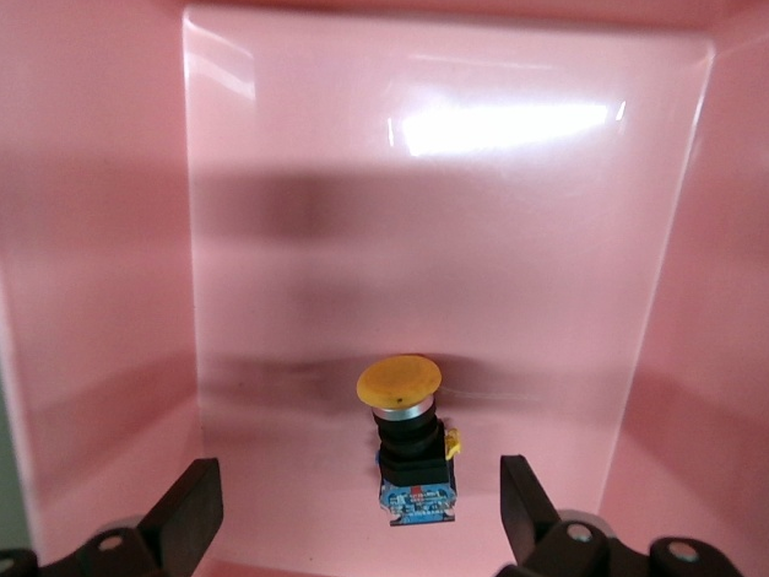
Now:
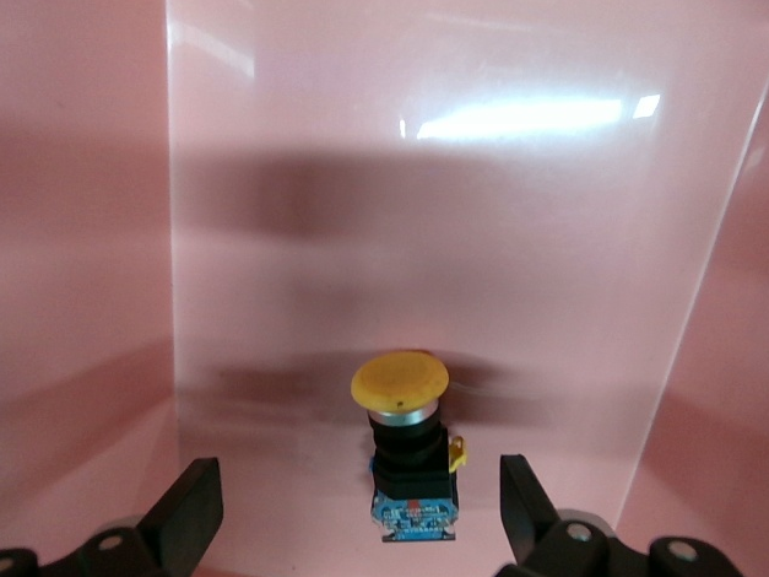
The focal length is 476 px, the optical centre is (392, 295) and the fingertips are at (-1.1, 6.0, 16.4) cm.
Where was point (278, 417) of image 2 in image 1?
[291, 418]
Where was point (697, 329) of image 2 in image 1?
[658, 320]
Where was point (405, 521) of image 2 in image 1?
[409, 505]
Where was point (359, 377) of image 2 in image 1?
[364, 379]
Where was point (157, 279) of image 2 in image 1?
[179, 288]
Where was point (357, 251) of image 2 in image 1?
[358, 260]
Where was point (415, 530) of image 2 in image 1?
[418, 514]
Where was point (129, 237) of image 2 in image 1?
[156, 251]
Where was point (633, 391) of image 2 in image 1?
[607, 378]
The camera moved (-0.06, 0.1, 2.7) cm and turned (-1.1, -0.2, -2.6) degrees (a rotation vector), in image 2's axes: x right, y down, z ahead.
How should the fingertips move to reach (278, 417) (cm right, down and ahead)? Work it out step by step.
Same point in image 1: (291, 418)
Lens distortion: small, but there's too little parallax to triangulate reliably
Depth ≈ 22.4 cm
Right of the camera = (x − centre x) × depth ÷ focal length = (278 − 392) × 22.4 ÷ 476 = -5.4 cm
Down from the camera = (y − centre y) × depth ÷ focal length = (417 − 295) × 22.4 ÷ 476 = 5.7 cm
From the fingertips = (right, down, depth) − fingertips = (-5.4, 5.7, 22.4) − (-1.1, 6.0, 16.4) = (-4.3, -0.3, 6.0) cm
Would closing now pinch that exact spot? no
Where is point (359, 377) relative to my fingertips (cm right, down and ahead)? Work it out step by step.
Same point in image 1: (364, 379)
Lens distortion: small
Without the rotation = (364, 379) rotated by (1.1, 0.2, 2.6) degrees = (362, 368)
Disparity in y = 368 − 377 = -9 px, too small to triangulate
Depth ≈ 19.3 cm
Right of the camera = (x − centre x) × depth ÷ focal length = (359 − 392) × 19.3 ÷ 476 = -1.3 cm
Down from the camera = (y − centre y) × depth ÷ focal length = (377 − 295) × 19.3 ÷ 476 = 3.3 cm
From the fingertips = (right, down, depth) − fingertips = (-1.3, 3.3, 19.3) − (-1.1, 6.0, 16.4) = (-0.2, -2.7, 2.9) cm
Would closing now pinch that exact spot? no
